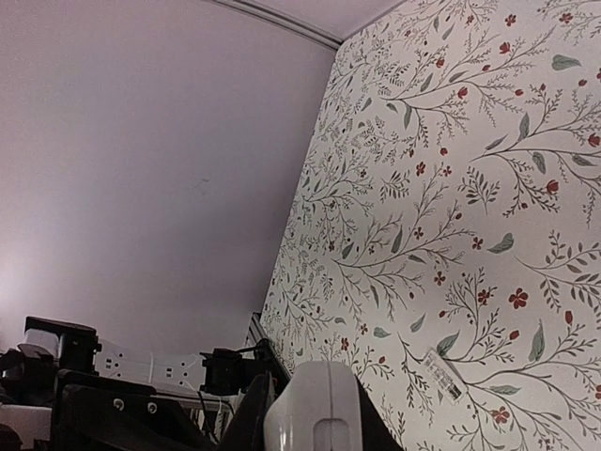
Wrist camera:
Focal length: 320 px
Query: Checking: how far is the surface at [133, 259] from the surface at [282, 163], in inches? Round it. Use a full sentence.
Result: The segment joining the surface at [133, 259] and the surface at [282, 163] has a length of 17in.
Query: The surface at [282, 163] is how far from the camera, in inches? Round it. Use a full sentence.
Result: In camera coordinates, the surface at [282, 163] has a depth of 30in.
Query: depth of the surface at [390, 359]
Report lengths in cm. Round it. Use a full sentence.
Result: In this image, the depth of the surface at [390, 359] is roughly 33cm.
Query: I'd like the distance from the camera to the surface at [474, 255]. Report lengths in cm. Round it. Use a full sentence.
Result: The surface at [474, 255] sits 26cm from the camera.
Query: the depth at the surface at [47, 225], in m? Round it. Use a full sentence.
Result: Relative to the camera, the surface at [47, 225] sits at a depth of 0.57m.
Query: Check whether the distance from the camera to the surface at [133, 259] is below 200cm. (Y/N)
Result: Y.
